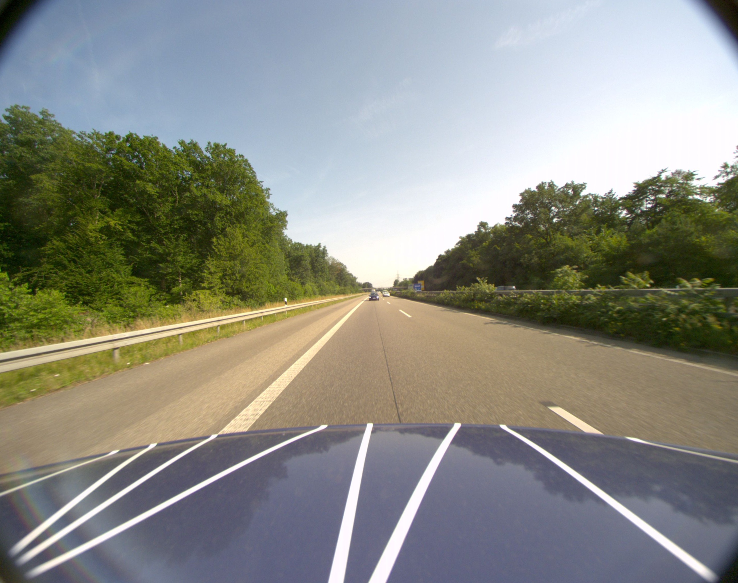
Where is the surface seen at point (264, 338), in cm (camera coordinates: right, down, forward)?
(-407, 170, 995)

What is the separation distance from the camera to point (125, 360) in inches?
255

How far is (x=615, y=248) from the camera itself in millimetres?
33654

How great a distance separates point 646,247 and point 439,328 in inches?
1433

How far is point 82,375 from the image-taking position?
5036 millimetres

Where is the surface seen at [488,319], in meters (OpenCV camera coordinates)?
(6.23, 1.34, 13.69)

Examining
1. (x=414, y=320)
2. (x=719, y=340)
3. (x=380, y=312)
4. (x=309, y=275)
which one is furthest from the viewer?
(x=309, y=275)

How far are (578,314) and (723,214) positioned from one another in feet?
110

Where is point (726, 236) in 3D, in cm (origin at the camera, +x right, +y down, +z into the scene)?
(3144, -508, 2291)

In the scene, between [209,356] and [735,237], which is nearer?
[209,356]

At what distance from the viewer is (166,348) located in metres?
7.52

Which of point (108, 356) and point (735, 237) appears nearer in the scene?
point (108, 356)

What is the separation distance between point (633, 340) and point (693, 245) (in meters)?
32.4

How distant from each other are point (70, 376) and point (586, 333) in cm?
1322

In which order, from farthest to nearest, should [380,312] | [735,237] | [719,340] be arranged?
[735,237], [380,312], [719,340]

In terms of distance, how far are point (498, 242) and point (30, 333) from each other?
77.1 metres

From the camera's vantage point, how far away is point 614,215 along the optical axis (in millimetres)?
49495

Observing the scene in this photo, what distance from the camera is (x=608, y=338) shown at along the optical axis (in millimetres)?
7359

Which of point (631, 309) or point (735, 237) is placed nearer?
point (631, 309)

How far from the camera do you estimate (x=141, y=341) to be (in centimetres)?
664

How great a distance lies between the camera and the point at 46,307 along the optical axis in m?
13.8

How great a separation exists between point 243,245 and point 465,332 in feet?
100

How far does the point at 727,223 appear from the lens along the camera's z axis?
85.7ft
